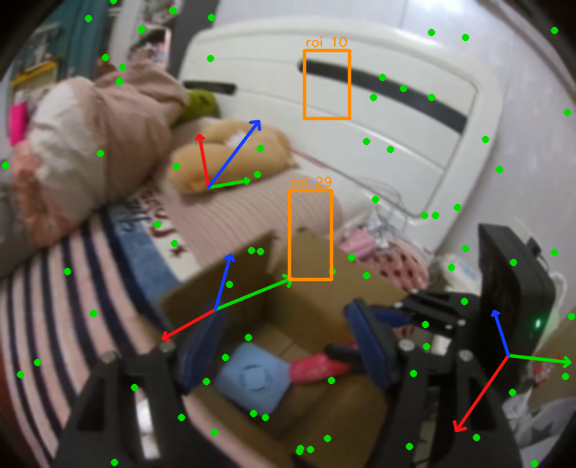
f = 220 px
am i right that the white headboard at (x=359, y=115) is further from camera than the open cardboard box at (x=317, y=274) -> yes
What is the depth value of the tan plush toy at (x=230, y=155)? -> 16.7 in
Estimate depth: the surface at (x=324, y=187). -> 18.4 in
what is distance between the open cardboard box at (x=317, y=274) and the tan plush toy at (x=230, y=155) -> 12.7 in
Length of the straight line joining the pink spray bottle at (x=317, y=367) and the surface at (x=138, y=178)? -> 23.2 in
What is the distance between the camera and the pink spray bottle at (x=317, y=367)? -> 8.6 in
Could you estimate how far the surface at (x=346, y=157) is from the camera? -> 23.0 in
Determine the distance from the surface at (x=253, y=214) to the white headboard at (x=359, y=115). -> 16.6 in
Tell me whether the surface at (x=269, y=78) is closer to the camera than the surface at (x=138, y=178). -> no
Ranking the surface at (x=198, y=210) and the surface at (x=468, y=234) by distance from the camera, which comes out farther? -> the surface at (x=468, y=234)
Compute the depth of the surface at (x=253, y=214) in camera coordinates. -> 15.0 in
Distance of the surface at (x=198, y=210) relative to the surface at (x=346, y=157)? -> 16.8 in
